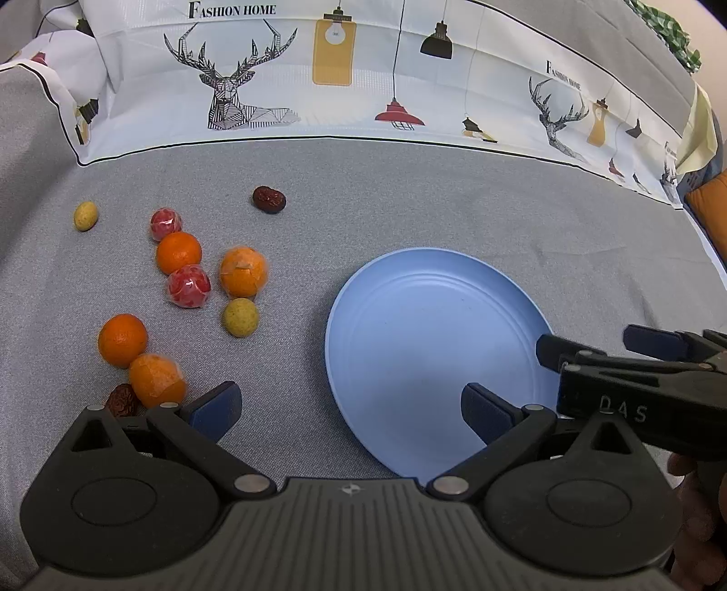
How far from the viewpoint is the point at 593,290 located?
1.094 ft

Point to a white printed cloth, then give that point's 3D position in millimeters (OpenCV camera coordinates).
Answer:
[364,82], at (15, -334, 432)

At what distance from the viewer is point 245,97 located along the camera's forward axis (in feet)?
1.284

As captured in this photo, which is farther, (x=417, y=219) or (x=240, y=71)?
(x=240, y=71)

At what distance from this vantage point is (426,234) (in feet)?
1.065

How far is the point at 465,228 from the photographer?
34.0 centimetres

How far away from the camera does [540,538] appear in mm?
40

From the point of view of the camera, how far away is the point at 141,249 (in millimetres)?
250

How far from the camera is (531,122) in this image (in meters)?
0.530

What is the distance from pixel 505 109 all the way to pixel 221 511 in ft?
2.218

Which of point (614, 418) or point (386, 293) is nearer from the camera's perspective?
point (614, 418)

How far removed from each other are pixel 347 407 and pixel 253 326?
8.6cm

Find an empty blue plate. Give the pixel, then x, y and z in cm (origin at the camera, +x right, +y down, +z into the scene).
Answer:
[436, 328], at (6.6, 1.9, 26.2)

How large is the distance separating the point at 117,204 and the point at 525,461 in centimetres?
37.4

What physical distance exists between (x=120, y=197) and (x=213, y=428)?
301 millimetres

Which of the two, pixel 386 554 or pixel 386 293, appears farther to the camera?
pixel 386 293

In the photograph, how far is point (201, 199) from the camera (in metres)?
0.295

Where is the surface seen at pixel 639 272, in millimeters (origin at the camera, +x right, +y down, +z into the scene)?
(446, -49, 384)

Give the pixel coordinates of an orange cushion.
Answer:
(709, 214)

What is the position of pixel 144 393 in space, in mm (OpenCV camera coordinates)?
(-127, 55, 171)
